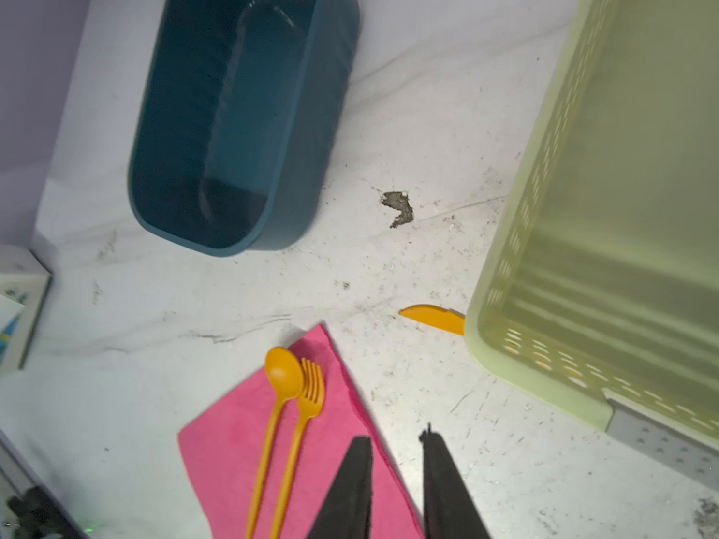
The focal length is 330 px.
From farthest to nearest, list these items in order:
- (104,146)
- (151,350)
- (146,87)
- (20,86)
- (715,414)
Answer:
(20,86)
(104,146)
(151,350)
(146,87)
(715,414)

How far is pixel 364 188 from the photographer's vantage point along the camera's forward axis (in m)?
0.267

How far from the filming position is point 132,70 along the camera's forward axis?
424 millimetres

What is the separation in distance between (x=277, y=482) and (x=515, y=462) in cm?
19.6

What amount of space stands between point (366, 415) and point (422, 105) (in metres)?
0.229

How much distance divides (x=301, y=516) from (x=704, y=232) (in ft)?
1.103

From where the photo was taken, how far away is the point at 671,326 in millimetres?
169

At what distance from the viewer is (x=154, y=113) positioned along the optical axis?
29.9 centimetres

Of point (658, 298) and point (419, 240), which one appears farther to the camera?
point (419, 240)

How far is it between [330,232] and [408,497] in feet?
0.655

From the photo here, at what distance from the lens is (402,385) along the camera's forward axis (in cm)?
24.4

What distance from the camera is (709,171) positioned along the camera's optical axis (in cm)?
16.3

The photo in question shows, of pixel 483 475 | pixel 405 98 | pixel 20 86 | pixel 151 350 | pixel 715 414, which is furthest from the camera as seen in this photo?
pixel 20 86

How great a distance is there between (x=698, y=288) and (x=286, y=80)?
341 millimetres

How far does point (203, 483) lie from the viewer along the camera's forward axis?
0.327m

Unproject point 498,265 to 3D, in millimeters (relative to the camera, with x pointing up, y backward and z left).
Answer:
(2, -145, -65)

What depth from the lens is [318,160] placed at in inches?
10.45

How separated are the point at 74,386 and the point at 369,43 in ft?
1.638

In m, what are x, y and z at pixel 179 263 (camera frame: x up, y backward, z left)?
(0.006, -0.365, 0.187)

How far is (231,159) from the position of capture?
0.332m

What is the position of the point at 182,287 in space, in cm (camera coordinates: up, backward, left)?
(-1.7, -36.1, 18.2)

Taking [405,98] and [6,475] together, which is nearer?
[405,98]

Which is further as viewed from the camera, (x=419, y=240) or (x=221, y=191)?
(x=221, y=191)
